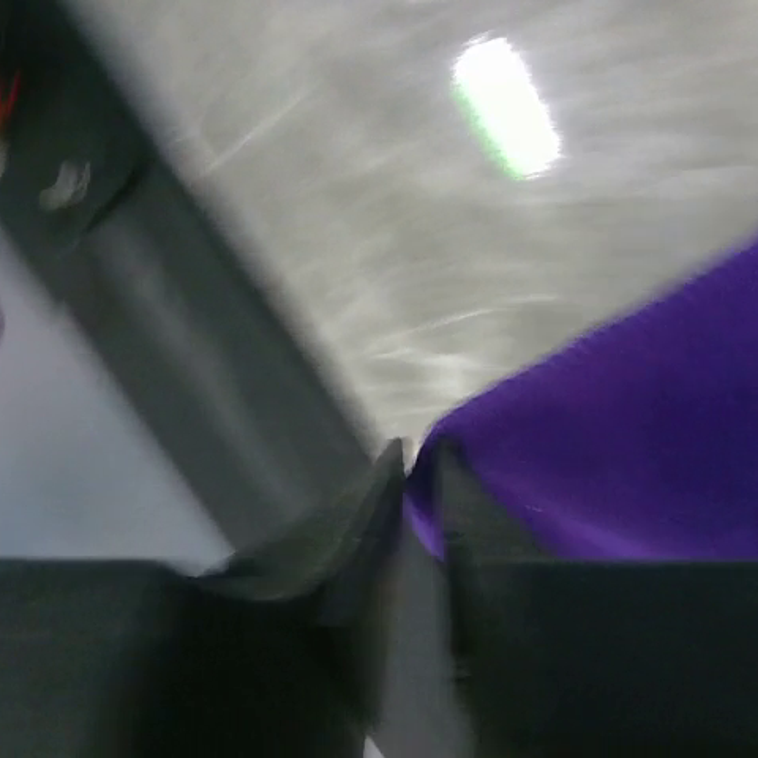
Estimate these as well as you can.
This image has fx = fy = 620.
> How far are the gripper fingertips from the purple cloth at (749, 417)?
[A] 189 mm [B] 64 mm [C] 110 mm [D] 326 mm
C
